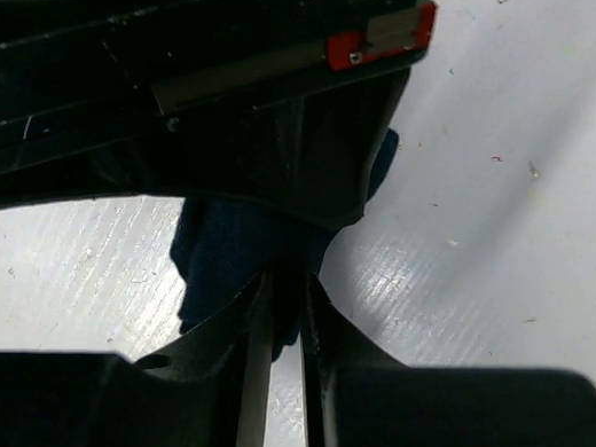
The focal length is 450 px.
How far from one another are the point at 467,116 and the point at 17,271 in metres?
0.187

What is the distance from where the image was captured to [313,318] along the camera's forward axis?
101mm

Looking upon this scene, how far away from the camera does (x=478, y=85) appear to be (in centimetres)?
16.4

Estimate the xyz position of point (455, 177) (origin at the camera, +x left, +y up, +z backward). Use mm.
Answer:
(-60, 17, -168)

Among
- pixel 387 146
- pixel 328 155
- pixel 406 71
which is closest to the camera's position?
pixel 406 71

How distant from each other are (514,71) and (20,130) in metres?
0.158

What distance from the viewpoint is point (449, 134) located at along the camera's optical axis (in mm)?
166

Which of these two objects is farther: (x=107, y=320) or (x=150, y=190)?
(x=107, y=320)

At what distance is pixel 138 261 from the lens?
0.179 metres

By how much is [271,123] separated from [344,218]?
5.0 cm

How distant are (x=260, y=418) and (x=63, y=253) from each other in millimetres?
113

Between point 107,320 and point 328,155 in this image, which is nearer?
point 328,155

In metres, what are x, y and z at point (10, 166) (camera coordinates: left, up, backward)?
(0.050, 0.010, -0.078)

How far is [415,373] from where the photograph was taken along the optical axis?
0.109 feet

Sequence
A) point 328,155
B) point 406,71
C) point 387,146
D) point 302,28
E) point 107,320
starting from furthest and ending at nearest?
point 107,320, point 387,146, point 328,155, point 406,71, point 302,28

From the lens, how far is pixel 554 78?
16.2 cm

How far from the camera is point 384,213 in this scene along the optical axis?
0.563ft

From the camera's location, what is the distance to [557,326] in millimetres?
173

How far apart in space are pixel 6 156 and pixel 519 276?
0.169 meters

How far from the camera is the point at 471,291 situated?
0.173m

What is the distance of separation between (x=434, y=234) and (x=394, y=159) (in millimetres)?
33

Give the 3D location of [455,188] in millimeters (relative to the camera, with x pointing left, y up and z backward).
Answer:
(-60, 13, -169)

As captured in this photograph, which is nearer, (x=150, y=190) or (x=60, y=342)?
(x=150, y=190)
